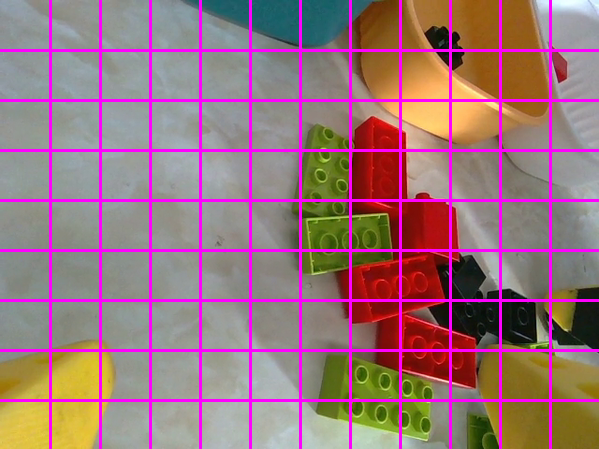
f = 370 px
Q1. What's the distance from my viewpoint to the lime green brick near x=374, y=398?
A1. ~0.194m

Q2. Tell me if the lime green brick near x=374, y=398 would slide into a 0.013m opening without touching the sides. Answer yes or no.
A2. no

